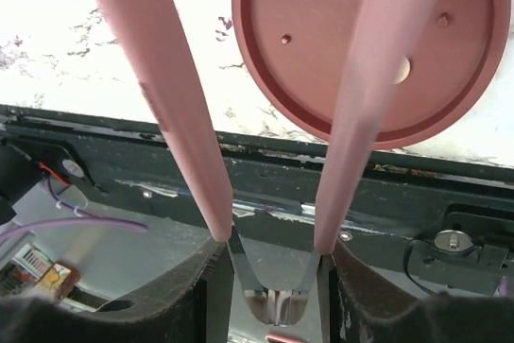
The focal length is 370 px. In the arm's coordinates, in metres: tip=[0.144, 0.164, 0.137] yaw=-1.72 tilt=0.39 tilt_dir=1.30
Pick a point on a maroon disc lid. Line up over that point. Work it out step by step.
Maroon disc lid: at (296, 6)
Spot straight below the gripper: (361, 76)
Gap right in the image ≈ -0.041 m
Gap up in the image ≈ 0.038 m
Image right, in the arm's axes = (cos(yaw), sin(yaw)) = (cos(-1.72), sin(-1.72)) = (-0.149, -0.989)
Image up, in the arm's axes = (-sin(yaw), cos(yaw)) = (0.989, -0.149)
Move = gap right × image right + gap up × image up = -0.041 × (-0.149, -0.989) + 0.038 × (0.989, -0.149) = (0.044, 0.035) m
New position = tip + move = (0.144, 0.164) + (0.044, 0.035) = (0.188, 0.199) m
Length of the move = √(0.044² + 0.035²) = 0.056 m
Lined up before moving (within 0.02 m)? 0.056 ≥ 0.02, so no
